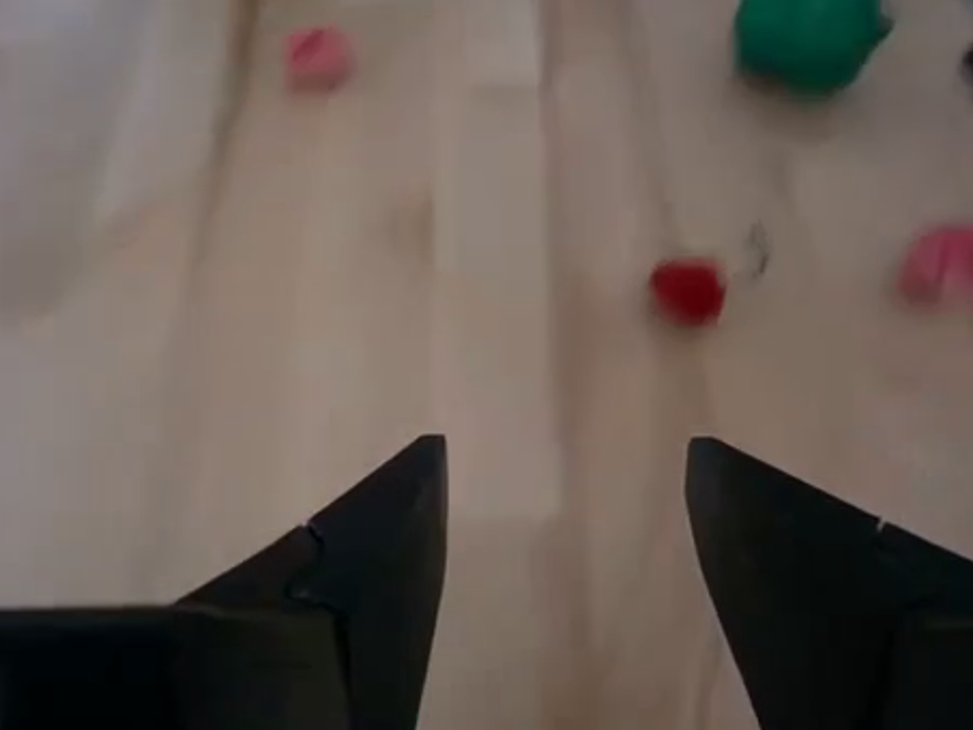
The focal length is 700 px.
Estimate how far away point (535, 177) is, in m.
0.276
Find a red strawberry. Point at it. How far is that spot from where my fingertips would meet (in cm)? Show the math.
Where the fingertips would meet: at (569, 475), depth ≈ 11.0 cm
Red strawberry: at (684, 282), depth ≈ 23.6 cm
Ahead = object depth − fingertip depth = 23.6 − 11.0 = 12.6 cm
Right of the fingertips ≈ 5.1 cm
Down from the fingertips ≈ -4.4 cm
Total distance = √(ahead² + right² + down²) = √(12.6² + 5.1² + (-4.4)²) = 14.3 cm
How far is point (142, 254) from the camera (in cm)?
26.9
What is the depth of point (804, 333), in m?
0.236
